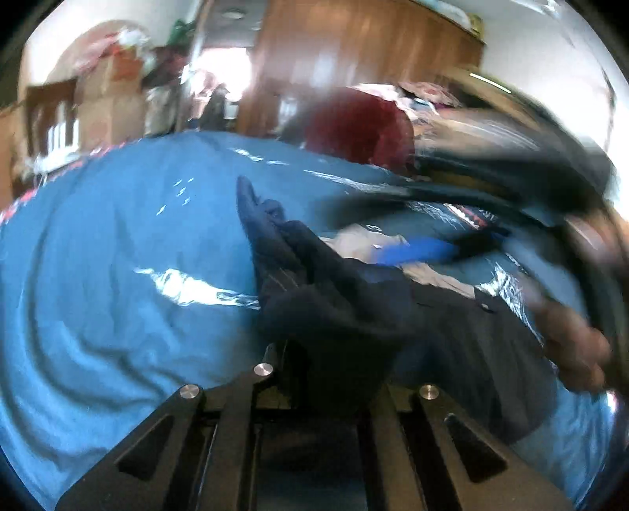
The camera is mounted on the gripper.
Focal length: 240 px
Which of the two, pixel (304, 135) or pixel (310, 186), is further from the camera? pixel (304, 135)
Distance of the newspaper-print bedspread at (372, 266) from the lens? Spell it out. not visible
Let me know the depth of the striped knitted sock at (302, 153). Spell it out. can't see any striped knitted sock
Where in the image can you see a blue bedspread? (117, 275)
